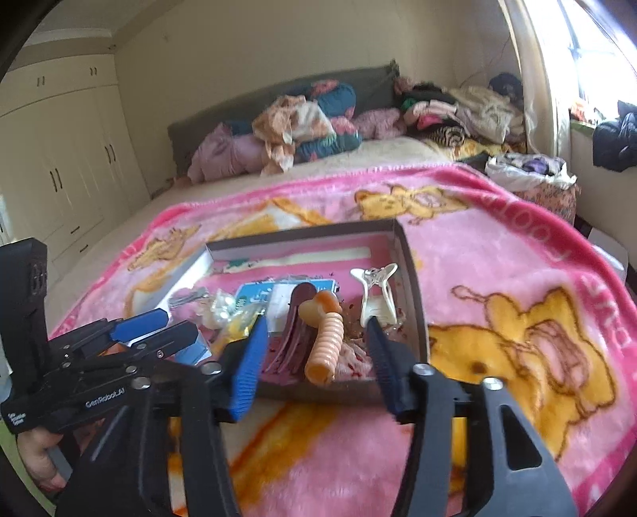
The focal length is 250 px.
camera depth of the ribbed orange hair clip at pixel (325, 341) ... 6 inches
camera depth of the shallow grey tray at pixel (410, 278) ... 8 inches
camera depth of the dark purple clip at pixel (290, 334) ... 7 inches
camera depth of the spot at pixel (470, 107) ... 43 inches
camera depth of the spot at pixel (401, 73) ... 61 inches
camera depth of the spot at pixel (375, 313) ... 7 inches
